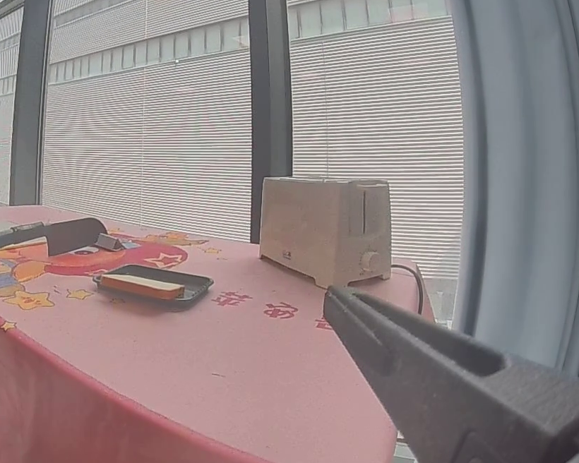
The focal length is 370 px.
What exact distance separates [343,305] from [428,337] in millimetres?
29

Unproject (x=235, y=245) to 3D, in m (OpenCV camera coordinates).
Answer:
(-0.117, 0.033, 0.832)

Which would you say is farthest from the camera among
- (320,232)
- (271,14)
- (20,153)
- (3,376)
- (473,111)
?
(20,153)

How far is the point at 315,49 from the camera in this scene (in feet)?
3.282

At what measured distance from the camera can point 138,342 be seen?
36.5 centimetres

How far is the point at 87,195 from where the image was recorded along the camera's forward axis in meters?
1.501

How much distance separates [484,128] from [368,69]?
358mm

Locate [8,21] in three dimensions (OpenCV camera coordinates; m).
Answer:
(-1.840, -1.343, 1.663)

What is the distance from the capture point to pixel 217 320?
44.6 centimetres

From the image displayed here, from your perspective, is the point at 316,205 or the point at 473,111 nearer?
the point at 316,205

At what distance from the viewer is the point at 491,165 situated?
2.562ft

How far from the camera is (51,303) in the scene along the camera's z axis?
408 millimetres

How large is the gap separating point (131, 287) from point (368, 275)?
1.149 ft

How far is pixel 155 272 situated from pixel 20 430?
30.6cm

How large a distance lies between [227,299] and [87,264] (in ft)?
0.873

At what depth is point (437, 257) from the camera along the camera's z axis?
3.360 feet

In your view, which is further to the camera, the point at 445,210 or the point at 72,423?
the point at 445,210

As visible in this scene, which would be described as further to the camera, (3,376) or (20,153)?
(20,153)

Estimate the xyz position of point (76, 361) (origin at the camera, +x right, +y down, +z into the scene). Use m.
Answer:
(-0.182, 0.132, 0.306)

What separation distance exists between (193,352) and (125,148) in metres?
1.225

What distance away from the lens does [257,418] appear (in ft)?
0.927

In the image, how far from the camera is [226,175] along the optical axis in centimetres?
121.3

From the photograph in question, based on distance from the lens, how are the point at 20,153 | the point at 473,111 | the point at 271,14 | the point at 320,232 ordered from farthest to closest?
the point at 20,153
the point at 271,14
the point at 473,111
the point at 320,232
